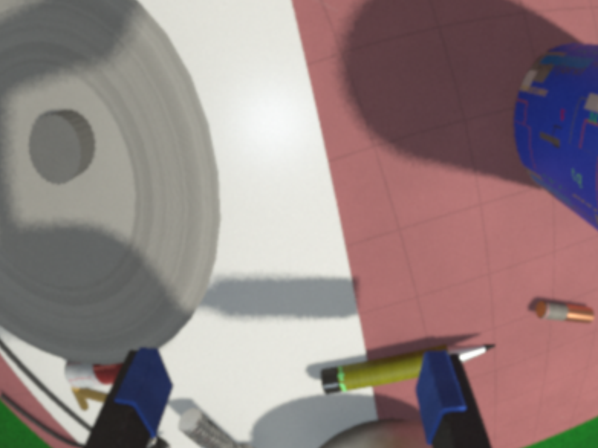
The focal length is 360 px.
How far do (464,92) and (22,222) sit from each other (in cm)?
22.4

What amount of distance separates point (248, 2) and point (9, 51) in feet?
0.371

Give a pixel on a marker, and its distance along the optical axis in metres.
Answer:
(387, 369), 0.176 metres

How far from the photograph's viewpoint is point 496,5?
0.373 feet

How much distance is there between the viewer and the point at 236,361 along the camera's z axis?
195 millimetres

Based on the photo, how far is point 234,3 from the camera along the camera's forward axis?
0.393ft

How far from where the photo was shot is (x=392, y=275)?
16.9 centimetres

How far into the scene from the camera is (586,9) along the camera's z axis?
0.349 feet

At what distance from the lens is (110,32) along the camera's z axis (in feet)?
0.364

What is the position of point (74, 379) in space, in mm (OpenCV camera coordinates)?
(-146, 94, 186)

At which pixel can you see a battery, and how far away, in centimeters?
[565, 312], 16.2 centimeters

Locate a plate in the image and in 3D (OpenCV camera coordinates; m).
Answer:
(97, 228), at (-0.098, 0.000, 0.158)

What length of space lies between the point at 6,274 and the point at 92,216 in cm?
8.5

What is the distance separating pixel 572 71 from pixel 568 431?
2261mm

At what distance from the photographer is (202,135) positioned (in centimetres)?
12.2

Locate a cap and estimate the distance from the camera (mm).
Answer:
[61, 146], 129 mm

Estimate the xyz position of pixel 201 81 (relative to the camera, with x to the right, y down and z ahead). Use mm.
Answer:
(-39, -57, 133)

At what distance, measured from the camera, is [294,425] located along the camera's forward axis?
22.0cm

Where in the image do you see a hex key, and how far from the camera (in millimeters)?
(89, 395), 214 millimeters
